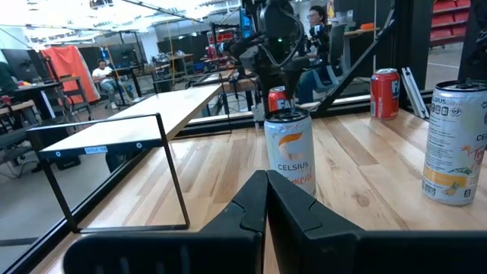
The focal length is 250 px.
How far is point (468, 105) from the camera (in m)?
0.272
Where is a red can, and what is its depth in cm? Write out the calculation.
Pixel: (386, 78)
Endpoints: (385, 68), (385, 119)
Apparent size = 119 - 68 = 51 px
Physical size ≈ 13.0 cm
Depth = focal length × physical size / apparent size = 250 × 13.0 / 51 = 63.7 cm
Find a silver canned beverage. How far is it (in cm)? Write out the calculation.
Pixel: (288, 129)
Endpoints: (268, 155), (313, 150)
Apparent size = √((313 - 268)² + (155 - 150)²) = 45 px
Physical size ≈ 5.5 cm
Depth = focal length × physical size / apparent size = 250 × 5.5 / 45 = 30.6 cm
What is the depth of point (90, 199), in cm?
46.9
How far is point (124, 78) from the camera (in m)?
4.058
